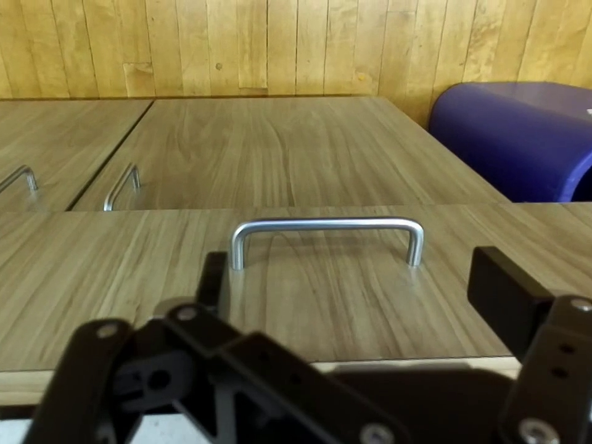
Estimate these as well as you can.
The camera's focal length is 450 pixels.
Along the camera's viewing axis, the spot at pixel (x=180, y=247) is 28.0 centimeters out.
Along the camera's viewing axis, the spot at pixel (x=585, y=408) is 8.0 centimeters out.
Along the camera's viewing axis, the spot at pixel (x=159, y=388) is 11.4 centimeters out.
Along the camera's viewing axis, the spot at pixel (x=135, y=404) is 11.2 centimeters out.
Along the camera's viewing axis, the spot at pixel (x=164, y=243) is 28.3 centimeters out.
Along the camera's viewing axis, the spot at pixel (x=349, y=50) is 87.1 centimeters out.
Relative to the camera, the spot at pixel (x=285, y=90) sits at a depth of 89.4 centimeters.
Measured point to point, the spot at pixel (x=164, y=243) and the spot at pixel (x=349, y=50) are 70.3 centimeters apart.
